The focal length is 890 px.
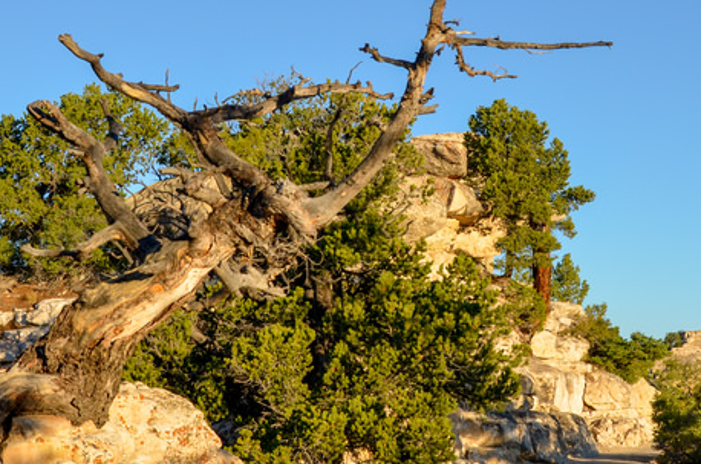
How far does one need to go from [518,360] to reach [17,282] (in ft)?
49.1

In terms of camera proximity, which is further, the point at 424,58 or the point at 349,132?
the point at 349,132

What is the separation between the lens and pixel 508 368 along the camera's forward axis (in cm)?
2016

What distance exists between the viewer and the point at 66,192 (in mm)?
32337

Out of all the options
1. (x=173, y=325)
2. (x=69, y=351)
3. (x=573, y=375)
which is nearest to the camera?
(x=69, y=351)

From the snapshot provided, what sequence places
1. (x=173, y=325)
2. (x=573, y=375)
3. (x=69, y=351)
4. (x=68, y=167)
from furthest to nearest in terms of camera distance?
(x=573, y=375) > (x=68, y=167) > (x=173, y=325) > (x=69, y=351)

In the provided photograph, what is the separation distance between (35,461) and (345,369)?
12.0m

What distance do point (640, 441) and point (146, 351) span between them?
31900mm

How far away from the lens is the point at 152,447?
9.03 metres

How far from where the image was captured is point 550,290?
164ft

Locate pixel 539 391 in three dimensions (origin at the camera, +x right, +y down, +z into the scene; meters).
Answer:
(8.73, 7.35, 40.39)

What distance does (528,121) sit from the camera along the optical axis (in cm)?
4765

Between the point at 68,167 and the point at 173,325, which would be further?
the point at 68,167

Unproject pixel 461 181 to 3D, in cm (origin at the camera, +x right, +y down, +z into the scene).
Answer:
(589, -266, 4671)

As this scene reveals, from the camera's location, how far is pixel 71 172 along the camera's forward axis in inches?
1143

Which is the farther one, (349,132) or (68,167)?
(68,167)

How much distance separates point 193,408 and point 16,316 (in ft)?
53.5

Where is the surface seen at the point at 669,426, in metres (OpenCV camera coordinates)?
(9.20, 5.63, 24.74)

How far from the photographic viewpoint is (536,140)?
156 feet

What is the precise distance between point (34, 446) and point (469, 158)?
41249 mm

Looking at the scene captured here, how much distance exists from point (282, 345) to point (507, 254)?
3009 cm

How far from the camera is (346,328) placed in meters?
20.0

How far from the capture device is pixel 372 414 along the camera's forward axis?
61.2 feet
